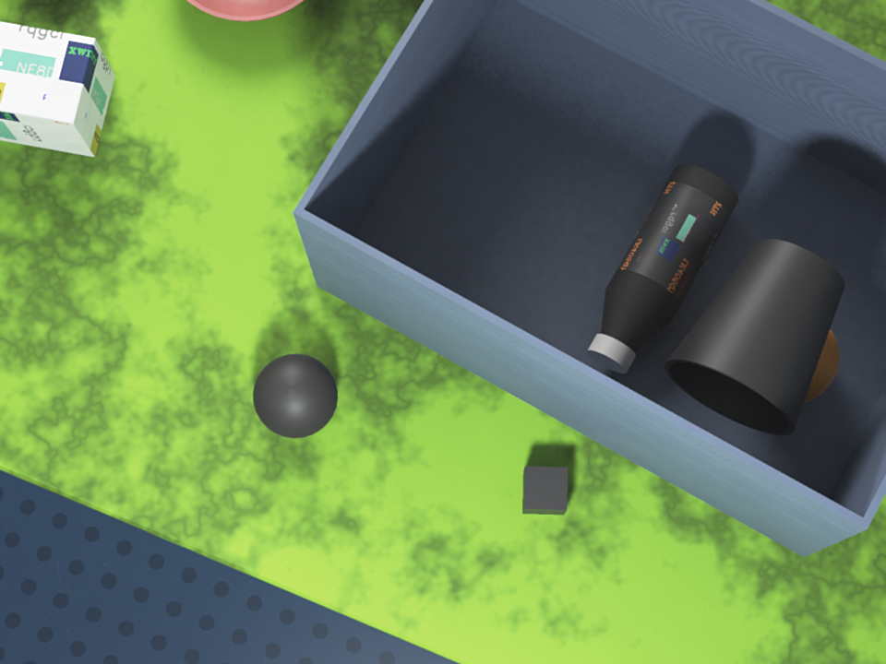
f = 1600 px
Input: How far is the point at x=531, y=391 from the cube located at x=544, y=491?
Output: 6.6 cm
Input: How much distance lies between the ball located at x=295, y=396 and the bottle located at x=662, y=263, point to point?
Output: 25.8 cm
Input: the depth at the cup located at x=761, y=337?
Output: 96.1 cm
